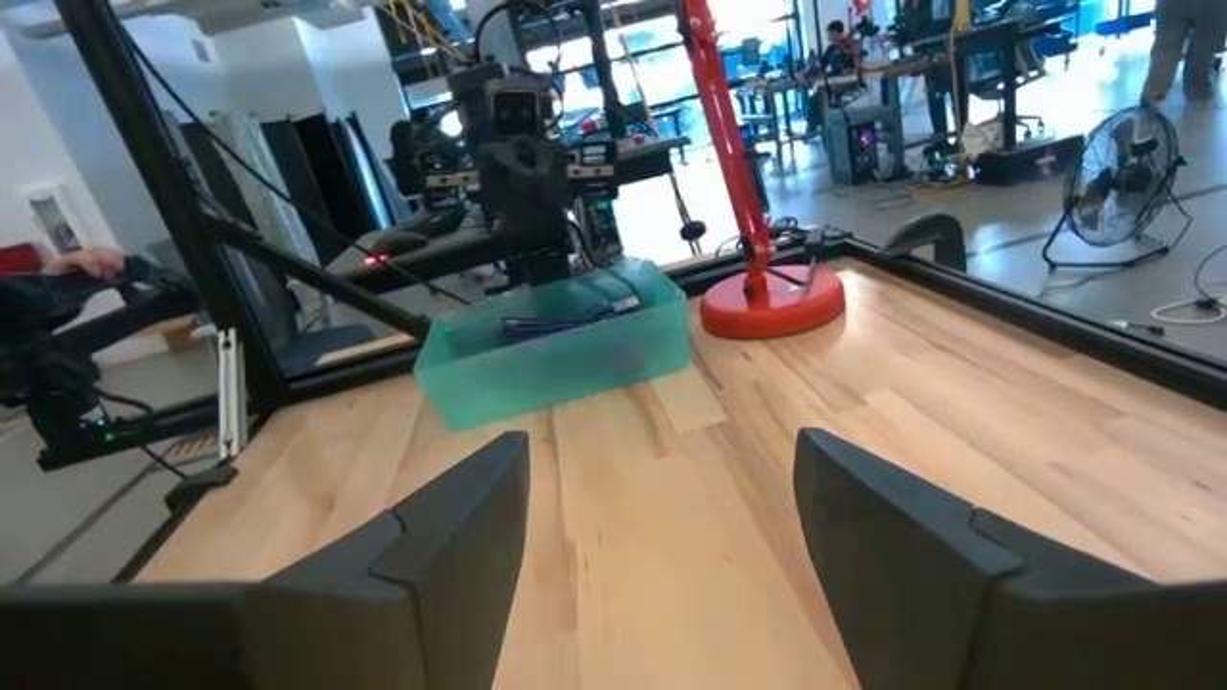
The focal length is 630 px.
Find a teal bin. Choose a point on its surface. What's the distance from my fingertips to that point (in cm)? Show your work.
Where the fingertips would meet: pixel (669, 456), depth ~ 10.9 cm
Teal bin: pixel (491, 376), depth ~ 55.5 cm
Ahead = object depth - fingertip depth = 55.5 - 10.9 = 44.6 cm
Right of the fingertips ~ -11.5 cm
Down from the fingertips ~ 0.5 cm
Distance = sqrt(ahead**2 + right**2 + down**2) = sqrt(44.6**2 + (-11.5)**2 + 0.5**2) = 46.1 cm
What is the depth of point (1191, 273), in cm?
239.3
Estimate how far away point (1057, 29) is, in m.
4.209
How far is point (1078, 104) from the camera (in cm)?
428.6
